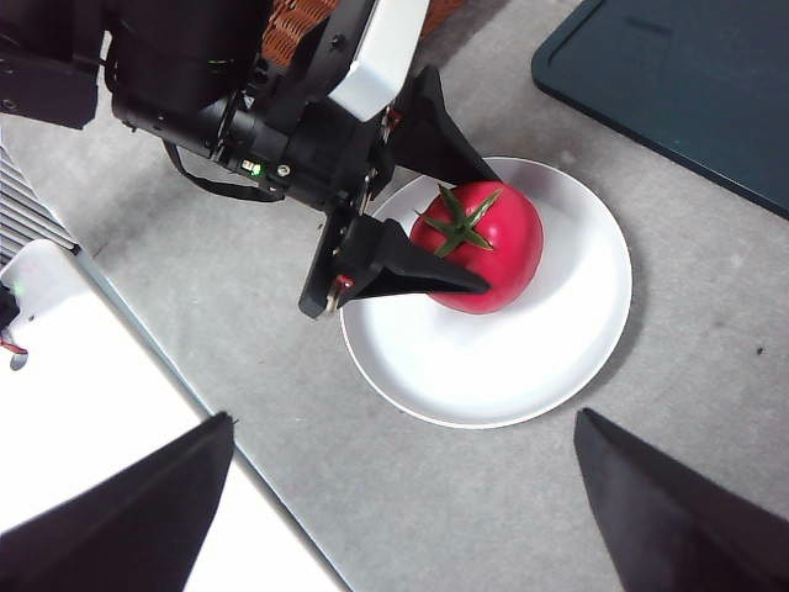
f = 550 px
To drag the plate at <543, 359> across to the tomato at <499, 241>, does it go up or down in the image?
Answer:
up
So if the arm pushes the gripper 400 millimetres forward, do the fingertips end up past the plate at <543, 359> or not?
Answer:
Yes
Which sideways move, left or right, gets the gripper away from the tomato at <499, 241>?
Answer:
left
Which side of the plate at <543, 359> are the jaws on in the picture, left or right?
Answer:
left
